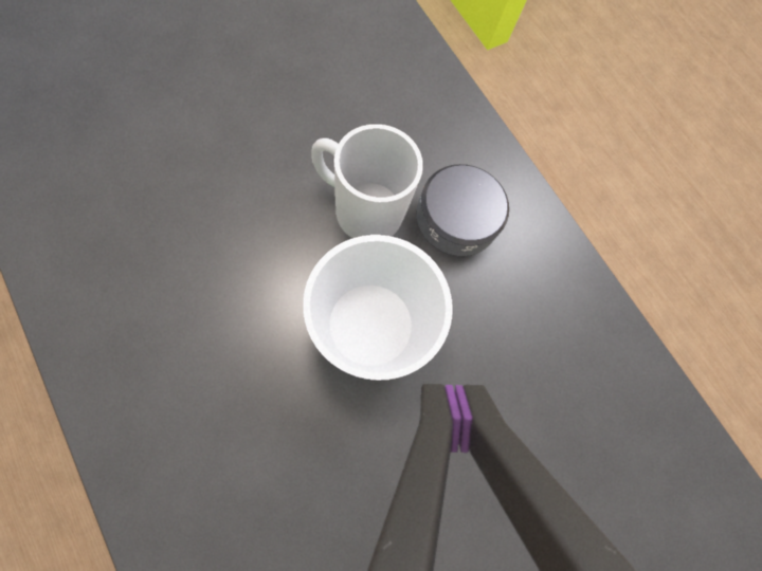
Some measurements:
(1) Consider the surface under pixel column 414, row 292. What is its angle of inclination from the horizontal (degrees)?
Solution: 76 deg.
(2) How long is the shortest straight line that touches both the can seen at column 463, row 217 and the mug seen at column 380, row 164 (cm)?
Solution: 1 cm.
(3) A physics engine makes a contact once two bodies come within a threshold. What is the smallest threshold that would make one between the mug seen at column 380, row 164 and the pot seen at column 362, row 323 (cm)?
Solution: 2 cm.
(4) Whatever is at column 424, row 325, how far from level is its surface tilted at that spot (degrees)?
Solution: 77 deg.
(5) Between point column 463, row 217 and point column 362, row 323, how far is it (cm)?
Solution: 13 cm.
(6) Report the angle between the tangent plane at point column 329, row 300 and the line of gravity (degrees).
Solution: 15 deg.
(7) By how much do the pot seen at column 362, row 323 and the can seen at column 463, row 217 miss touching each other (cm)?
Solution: 5 cm.
